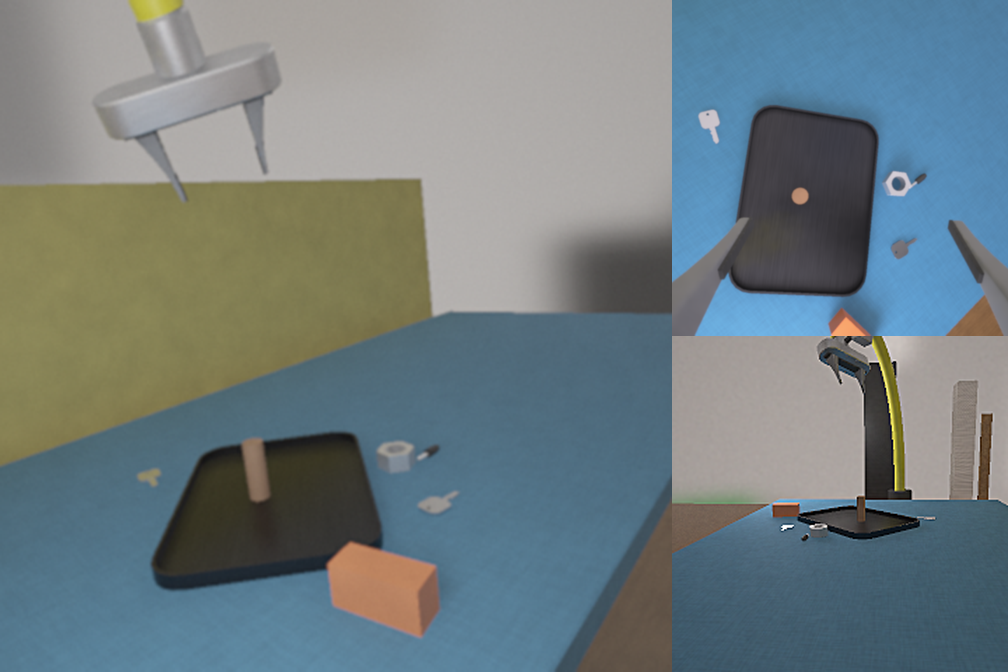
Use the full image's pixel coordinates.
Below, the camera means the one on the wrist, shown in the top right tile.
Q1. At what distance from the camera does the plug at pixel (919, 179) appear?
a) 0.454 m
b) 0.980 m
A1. a

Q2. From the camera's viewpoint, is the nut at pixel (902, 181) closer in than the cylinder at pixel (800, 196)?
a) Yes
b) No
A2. b

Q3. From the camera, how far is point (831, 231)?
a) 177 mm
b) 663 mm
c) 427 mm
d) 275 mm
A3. c

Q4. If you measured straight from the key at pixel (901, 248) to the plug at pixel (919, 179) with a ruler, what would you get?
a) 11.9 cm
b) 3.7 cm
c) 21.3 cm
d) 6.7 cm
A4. a

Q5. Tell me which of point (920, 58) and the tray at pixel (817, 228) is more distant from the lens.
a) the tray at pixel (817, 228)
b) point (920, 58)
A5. b

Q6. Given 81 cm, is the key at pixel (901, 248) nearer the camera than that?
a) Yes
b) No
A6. a

